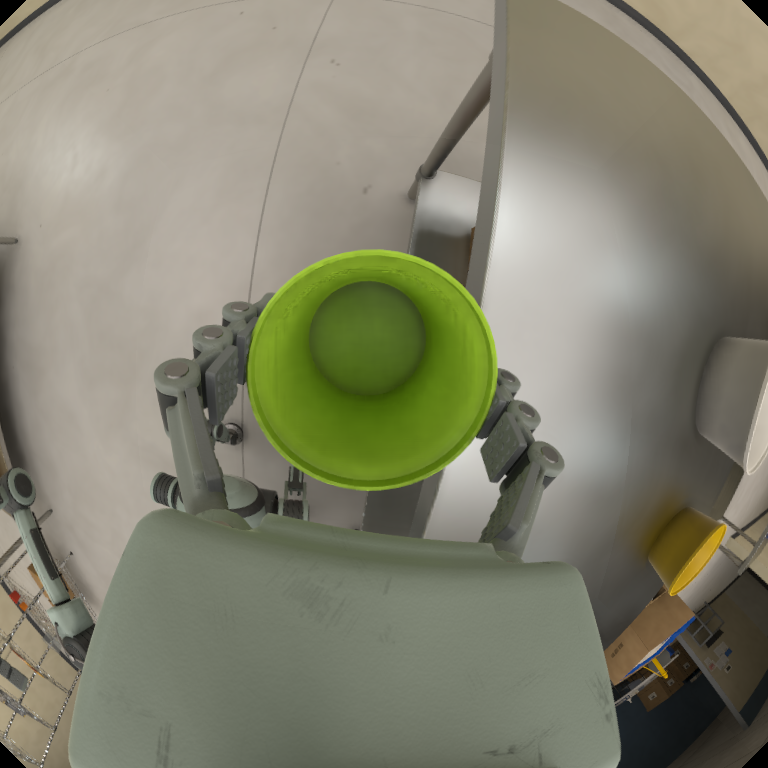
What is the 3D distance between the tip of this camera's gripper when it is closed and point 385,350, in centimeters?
5.4

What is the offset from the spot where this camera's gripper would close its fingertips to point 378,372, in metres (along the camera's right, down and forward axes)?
(0.001, 0.011, 0.058)

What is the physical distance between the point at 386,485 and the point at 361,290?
117 mm

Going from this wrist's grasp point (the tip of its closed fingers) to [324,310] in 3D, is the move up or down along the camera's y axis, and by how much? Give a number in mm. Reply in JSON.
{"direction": "up", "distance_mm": 28}

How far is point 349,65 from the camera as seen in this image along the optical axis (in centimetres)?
78.2

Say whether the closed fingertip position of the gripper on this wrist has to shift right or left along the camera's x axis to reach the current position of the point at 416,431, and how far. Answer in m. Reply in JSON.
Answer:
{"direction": "right", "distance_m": 0.021}

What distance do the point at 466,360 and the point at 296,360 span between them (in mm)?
90

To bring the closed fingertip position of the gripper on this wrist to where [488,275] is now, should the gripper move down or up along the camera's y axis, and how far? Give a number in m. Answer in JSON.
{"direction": "up", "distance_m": 0.063}

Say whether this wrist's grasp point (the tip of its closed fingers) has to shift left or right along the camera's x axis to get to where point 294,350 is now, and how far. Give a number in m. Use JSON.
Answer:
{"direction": "left", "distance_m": 0.043}

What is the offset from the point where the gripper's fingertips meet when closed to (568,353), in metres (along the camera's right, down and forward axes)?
(0.164, -0.008, 0.093)

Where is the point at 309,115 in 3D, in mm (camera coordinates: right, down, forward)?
(-273, -985, 843)

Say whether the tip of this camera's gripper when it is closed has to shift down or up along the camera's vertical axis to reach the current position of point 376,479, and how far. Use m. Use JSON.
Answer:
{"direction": "down", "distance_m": 0.061}

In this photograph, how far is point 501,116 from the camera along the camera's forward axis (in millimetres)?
185

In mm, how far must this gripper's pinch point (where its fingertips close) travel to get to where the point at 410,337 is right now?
58

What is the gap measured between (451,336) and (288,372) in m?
0.083

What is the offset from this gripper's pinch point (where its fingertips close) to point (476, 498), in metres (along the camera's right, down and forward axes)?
(0.090, 0.125, 0.124)

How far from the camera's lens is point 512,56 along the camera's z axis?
6.26 inches

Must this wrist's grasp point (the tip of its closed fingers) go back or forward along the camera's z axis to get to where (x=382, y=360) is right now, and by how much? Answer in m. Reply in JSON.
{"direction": "forward", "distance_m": 0.056}

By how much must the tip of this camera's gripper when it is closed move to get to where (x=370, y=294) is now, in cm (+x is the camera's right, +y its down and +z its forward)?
(-0.4, -3.7, 4.2)

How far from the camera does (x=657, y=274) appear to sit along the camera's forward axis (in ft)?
0.751
